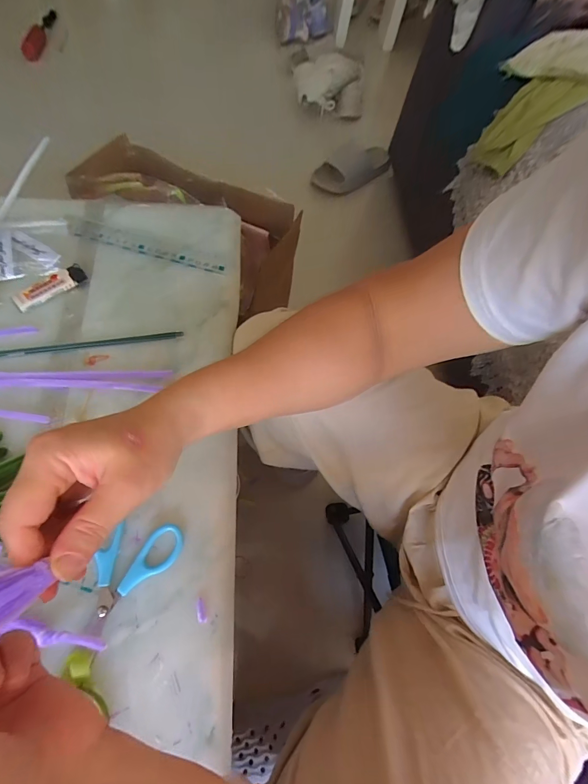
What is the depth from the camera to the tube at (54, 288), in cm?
39.3
